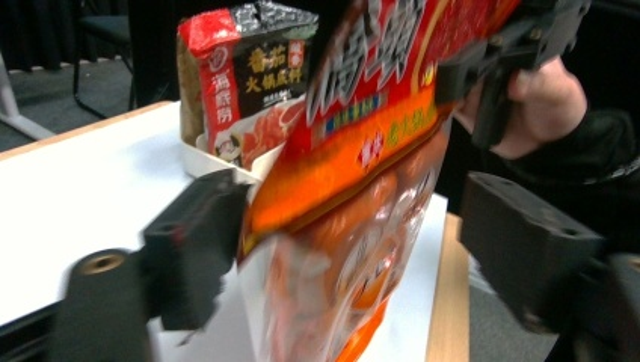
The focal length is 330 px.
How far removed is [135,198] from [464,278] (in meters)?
0.404

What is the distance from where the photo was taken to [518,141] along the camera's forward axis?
272 millimetres

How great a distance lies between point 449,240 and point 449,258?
38 millimetres

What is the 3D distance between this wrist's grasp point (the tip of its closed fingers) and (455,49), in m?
0.100

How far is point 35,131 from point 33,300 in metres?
1.569

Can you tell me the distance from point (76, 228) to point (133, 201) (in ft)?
0.200

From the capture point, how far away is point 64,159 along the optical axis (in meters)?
0.398

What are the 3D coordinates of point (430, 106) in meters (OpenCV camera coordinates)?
(0.052, -0.035, 0.153)

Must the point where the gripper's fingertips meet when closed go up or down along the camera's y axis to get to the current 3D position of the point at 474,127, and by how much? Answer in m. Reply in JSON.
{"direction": "up", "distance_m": 0.049}

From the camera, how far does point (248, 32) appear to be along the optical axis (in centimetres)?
33.6

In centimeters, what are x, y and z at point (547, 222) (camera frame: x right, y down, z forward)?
(4.8, 0.9, 6.9)

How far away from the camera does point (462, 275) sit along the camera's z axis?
0.408 meters

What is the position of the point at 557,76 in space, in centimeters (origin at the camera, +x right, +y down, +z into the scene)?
(15.9, -7.1, 21.8)

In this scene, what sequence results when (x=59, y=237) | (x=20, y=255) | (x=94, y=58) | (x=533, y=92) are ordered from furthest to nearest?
(x=94, y=58) → (x=59, y=237) → (x=20, y=255) → (x=533, y=92)

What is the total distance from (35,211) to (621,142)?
21.40 inches

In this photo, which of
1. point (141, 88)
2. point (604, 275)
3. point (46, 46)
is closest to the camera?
point (604, 275)

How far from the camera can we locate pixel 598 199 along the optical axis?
29.6 centimetres

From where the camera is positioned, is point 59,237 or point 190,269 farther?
point 59,237

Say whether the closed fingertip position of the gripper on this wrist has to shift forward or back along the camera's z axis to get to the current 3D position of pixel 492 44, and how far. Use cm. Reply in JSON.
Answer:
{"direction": "forward", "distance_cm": 6.1}

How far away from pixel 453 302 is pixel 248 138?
30.6cm

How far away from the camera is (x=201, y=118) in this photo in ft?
1.250

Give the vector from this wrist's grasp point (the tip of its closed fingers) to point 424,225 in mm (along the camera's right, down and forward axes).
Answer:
(135, 54, 340)

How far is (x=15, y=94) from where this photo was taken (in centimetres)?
165.8

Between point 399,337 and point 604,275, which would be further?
point 399,337

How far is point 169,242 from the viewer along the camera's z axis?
6.5cm

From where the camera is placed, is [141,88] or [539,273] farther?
[141,88]

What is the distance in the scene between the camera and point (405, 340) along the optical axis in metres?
0.301
